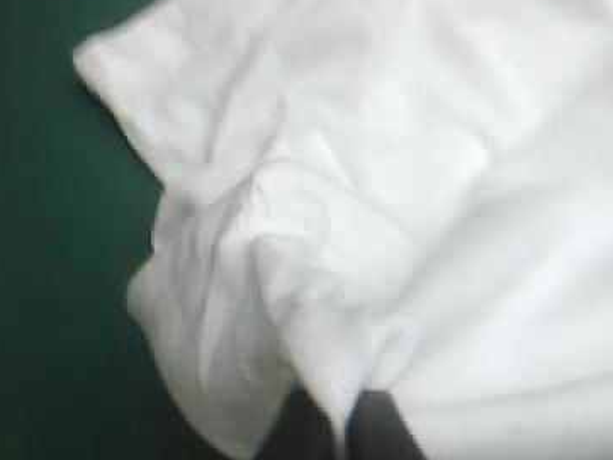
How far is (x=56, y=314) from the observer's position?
292 millimetres

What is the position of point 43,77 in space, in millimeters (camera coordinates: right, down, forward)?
(-99, -58, 322)

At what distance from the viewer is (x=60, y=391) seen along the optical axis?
0.283 metres

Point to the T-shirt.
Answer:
(566, 170)

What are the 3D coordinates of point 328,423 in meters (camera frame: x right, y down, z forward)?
(0.003, 0.024, 0.104)

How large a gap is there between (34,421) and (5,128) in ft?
0.357

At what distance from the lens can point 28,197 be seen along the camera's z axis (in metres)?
0.307

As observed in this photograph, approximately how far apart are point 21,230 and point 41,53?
71 millimetres

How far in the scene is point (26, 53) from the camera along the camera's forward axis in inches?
12.81

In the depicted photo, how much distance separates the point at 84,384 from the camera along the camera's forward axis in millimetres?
283

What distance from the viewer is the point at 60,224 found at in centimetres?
30.4

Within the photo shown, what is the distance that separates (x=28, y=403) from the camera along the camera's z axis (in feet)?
0.927

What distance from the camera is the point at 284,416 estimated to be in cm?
10.6
